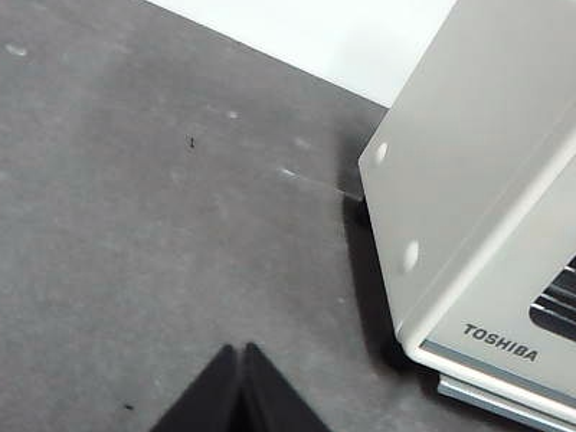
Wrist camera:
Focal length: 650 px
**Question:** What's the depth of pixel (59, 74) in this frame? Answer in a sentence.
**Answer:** Looking through the camera, pixel (59, 74) is about 47.6 centimeters away.

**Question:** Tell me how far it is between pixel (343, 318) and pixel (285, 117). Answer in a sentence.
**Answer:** Going straight from pixel (343, 318) to pixel (285, 117) covers 27.1 centimeters.

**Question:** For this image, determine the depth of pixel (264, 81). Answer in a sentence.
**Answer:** Pixel (264, 81) lies at roughly 66.8 centimeters from the camera.

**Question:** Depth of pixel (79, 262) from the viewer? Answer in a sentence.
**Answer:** Pixel (79, 262) sits 32.2 centimeters from the camera.

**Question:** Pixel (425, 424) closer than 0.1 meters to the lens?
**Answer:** No

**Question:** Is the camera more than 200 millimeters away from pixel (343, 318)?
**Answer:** Yes

